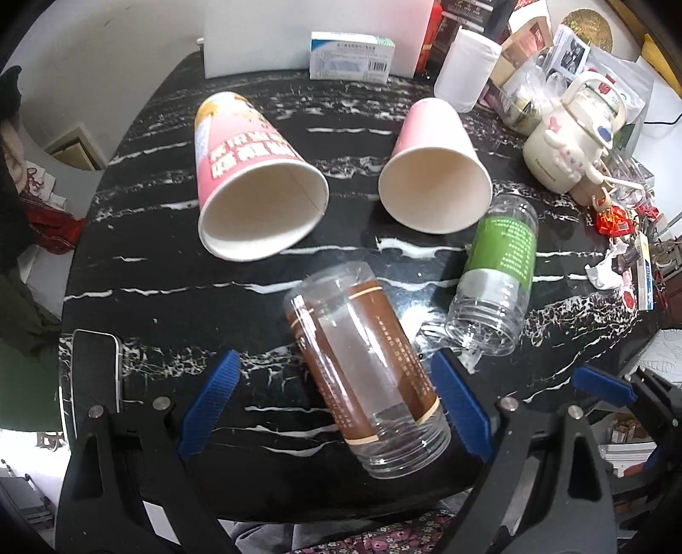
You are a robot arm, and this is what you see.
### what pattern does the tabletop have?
marble-style veining

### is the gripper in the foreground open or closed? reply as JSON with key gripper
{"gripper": "open"}

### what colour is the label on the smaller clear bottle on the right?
green

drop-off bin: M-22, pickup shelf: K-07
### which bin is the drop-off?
M-22

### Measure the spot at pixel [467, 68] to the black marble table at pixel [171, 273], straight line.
44.2 cm

